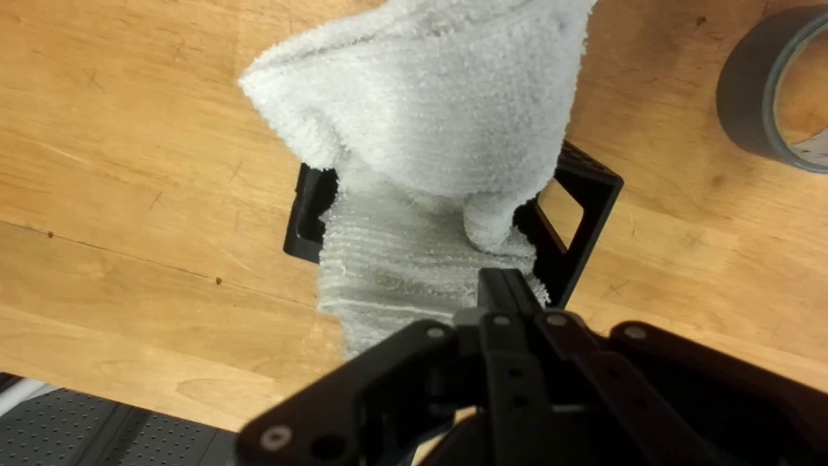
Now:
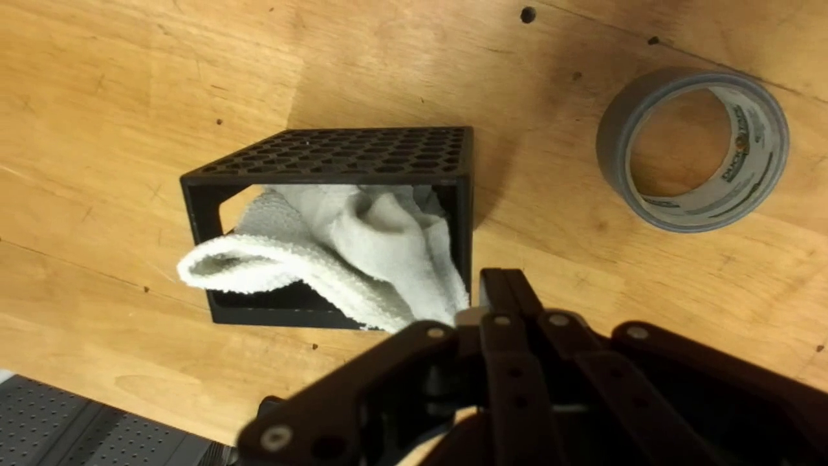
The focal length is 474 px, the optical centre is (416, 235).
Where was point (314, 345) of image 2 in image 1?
hidden
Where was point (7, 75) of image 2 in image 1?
[72, 47]
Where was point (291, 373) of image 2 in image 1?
hidden
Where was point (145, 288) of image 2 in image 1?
[217, 280]
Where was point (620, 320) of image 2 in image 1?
[732, 280]
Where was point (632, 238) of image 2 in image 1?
[749, 192]
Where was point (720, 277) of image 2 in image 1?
out of view
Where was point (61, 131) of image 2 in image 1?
[130, 107]
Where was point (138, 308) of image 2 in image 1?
[208, 303]
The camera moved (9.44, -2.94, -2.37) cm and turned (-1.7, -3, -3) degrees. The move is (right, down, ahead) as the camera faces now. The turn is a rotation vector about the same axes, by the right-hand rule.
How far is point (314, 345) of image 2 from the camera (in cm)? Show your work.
In image 1: hidden, so can't triangulate
Depth ≈ 41.3 cm
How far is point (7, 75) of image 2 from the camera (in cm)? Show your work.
In image 1: (72, 47)
Lens distortion: small
With the camera's turn undone = (72, 47) rotated by (1.7, 3, 3) degrees = (115, 21)
Shift in x = 115 − 7 = 108 px
Pixels from centre = 115 − 416 = -301 px
Depth = (focal length × move right − pixels from centre × move ahead) ÷ shift = (474 × 9.44 − (-301) × (-2.37)) ÷ 108 = (4474.56 − 713.37) ÷ 108 = 3761.19 ÷ 108 = 34.8 cm
